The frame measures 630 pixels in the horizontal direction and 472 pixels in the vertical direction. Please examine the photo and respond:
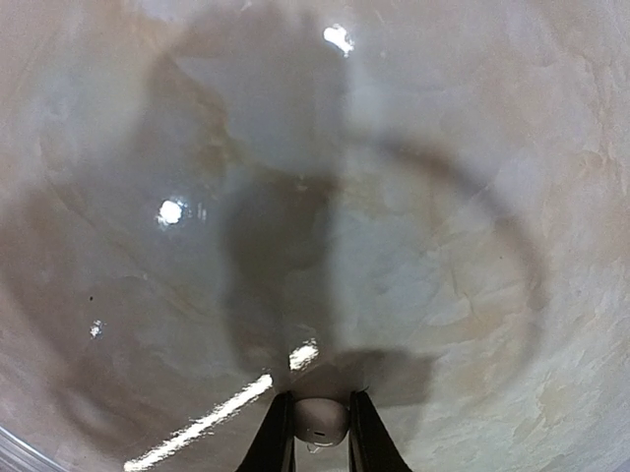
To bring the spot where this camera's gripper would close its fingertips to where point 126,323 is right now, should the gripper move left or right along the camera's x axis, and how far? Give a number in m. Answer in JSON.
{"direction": "left", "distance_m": 0.051}

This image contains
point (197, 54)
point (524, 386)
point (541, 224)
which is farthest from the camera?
point (524, 386)

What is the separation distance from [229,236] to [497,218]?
2.41 inches

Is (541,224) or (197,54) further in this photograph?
(541,224)

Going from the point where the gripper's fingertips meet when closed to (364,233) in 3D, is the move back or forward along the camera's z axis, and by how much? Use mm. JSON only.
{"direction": "back", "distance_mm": 22}

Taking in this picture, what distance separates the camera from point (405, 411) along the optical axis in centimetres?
10.1

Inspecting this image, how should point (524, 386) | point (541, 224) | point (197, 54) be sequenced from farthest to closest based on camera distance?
point (524, 386)
point (541, 224)
point (197, 54)

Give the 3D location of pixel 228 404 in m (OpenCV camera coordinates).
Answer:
(-0.027, 0.053, 0.093)

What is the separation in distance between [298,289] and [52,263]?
0.065 m

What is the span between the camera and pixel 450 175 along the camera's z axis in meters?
0.066

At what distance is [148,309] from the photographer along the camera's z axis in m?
0.075

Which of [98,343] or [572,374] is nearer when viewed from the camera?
[98,343]

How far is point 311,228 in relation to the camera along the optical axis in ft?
0.227

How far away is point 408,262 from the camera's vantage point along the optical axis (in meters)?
0.075

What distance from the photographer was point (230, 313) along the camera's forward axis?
7.7 cm

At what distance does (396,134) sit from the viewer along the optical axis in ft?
0.203

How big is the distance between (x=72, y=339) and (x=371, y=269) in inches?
3.50

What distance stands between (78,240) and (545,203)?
0.115 m

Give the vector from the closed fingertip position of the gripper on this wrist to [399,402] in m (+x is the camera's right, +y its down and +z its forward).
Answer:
(0.026, 0.002, 0.005)

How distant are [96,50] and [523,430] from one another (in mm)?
208

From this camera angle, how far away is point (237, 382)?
0.289 feet

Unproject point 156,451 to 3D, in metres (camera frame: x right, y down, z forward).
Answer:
(-0.066, 0.089, 0.107)

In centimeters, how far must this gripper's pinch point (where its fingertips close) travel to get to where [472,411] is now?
6.1

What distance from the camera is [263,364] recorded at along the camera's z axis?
8.5 centimetres

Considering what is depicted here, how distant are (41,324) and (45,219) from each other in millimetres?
39

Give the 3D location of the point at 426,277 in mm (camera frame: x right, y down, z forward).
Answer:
(26, 10, 77)
